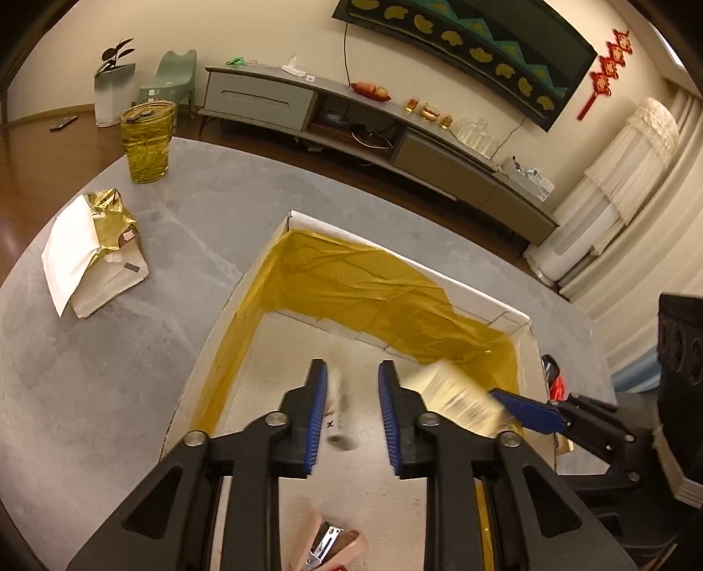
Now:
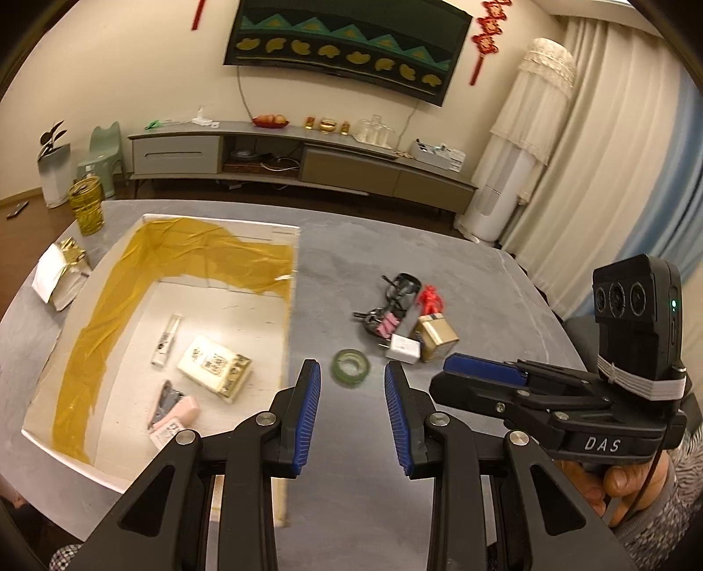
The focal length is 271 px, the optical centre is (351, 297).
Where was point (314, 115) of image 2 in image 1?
[417, 99]
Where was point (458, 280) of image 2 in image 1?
[568, 357]
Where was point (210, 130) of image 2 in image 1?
[305, 82]
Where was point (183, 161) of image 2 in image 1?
[265, 109]
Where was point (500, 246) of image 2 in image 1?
[558, 288]
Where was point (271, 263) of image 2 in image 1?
[469, 343]
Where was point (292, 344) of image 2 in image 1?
hidden
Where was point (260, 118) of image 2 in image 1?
[360, 84]
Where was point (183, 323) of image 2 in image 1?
hidden
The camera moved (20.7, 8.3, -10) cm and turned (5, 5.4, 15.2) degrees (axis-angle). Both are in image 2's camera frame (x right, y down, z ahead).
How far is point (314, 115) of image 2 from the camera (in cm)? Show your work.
Match in image 1: (417, 99)
Lens distortion: too large to triangulate
Depth: about 146.6 cm
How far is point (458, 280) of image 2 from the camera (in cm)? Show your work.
Match in image 1: (568, 357)
Lens distortion: too large to triangulate
Depth: about 56.2 cm
